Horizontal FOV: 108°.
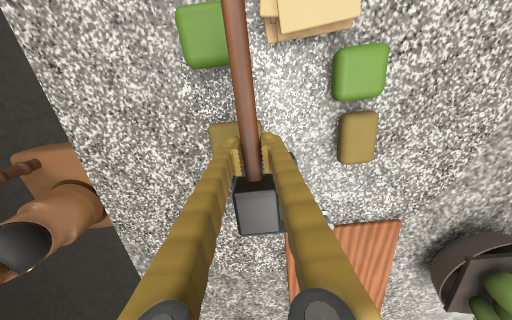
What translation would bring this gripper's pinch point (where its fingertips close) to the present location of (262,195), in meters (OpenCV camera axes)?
(0.013, 0.050, -0.031)

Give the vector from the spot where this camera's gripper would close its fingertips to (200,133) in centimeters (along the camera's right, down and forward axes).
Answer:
(-11.9, -4.8, 18.4)

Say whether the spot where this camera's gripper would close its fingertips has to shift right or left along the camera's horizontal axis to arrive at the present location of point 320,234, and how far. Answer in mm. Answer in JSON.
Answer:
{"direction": "right", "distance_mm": 34}

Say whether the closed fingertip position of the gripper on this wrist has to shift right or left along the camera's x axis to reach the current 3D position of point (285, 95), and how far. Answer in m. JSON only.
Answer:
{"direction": "right", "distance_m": 0.067}

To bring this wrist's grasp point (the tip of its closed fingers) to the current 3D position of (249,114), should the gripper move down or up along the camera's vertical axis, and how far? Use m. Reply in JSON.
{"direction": "up", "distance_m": 0.037}

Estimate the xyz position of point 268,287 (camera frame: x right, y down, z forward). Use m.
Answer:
(0.042, 0.427, 0.620)

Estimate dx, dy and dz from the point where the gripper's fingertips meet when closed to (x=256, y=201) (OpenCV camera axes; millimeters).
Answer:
(6, 58, -28)

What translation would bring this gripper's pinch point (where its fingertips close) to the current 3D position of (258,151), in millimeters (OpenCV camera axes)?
(8, 2, -18)

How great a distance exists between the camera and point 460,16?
33.9 cm

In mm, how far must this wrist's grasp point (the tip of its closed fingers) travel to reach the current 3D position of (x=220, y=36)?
215

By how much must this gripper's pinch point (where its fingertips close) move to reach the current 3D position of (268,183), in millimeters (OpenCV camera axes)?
(20, 39, -17)

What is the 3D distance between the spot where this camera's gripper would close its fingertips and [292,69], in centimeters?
23.0

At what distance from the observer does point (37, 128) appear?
1327 mm

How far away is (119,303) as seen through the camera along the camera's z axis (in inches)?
82.31

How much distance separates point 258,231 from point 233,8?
229 mm

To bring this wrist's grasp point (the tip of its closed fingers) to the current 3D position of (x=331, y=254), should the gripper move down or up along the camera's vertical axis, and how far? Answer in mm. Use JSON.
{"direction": "down", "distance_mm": 48}

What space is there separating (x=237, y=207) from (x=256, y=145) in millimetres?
73

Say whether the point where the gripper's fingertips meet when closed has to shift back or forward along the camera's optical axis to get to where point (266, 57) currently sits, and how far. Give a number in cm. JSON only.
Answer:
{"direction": "forward", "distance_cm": 12.7}

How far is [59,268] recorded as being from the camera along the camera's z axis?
6.130ft
